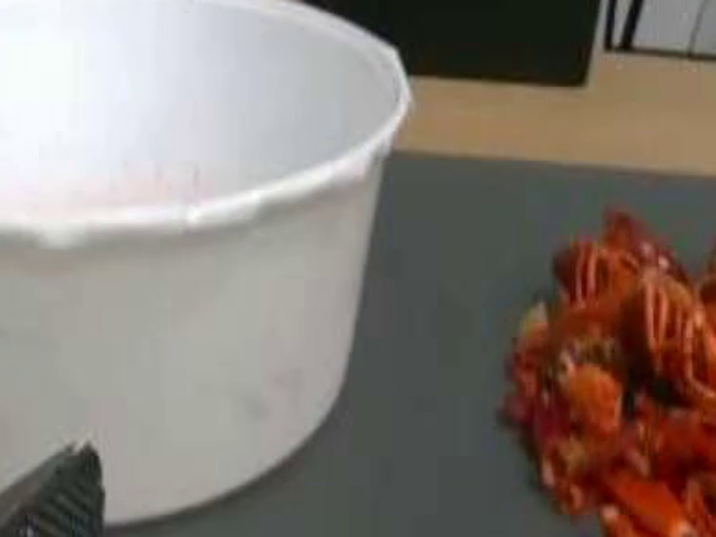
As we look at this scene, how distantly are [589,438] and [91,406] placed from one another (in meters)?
0.17

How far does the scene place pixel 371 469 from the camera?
31.9 cm

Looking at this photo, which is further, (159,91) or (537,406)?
(159,91)

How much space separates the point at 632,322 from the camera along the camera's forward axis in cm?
34.9

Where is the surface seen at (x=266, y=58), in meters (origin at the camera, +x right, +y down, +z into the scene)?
(-0.041, -0.070, 0.416)

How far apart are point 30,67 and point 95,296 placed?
19.4 centimetres

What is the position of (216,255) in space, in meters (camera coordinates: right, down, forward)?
(-0.039, -0.002, 0.254)

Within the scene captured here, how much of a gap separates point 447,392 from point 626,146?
31.1 cm

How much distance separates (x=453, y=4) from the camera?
686 mm

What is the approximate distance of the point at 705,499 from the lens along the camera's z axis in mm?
303

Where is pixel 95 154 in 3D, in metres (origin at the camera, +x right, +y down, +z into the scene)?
(-0.121, -0.038, 0.422)

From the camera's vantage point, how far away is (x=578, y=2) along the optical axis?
0.69m

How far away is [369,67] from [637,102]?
15.41 inches

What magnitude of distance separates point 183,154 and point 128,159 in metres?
0.03

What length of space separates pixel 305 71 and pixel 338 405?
0.390 feet

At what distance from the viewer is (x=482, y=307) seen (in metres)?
0.42

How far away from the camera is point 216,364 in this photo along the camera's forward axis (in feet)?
0.90

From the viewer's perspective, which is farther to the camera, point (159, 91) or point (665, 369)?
point (159, 91)

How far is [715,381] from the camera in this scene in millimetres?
338

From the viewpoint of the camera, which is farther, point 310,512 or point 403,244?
point 403,244

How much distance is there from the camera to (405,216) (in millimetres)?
492
